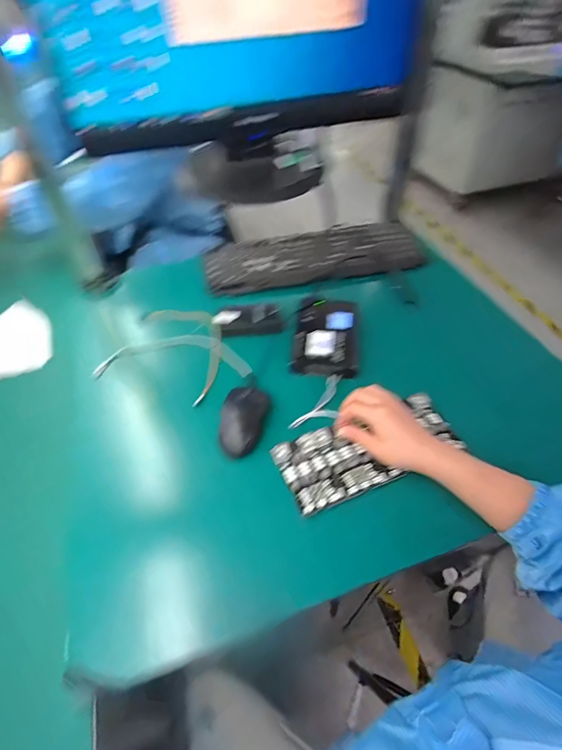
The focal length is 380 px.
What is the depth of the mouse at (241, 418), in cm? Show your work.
Edges: (253, 386), (229, 456)
Physical size: about 10.1 cm
Size in the image = sqrt((253 - 229)^2 + (456 - 386)^2) = 74 px
Depth = focal length * physical size / size in the image = 380 * 10.1 / 74 = 51.9 cm
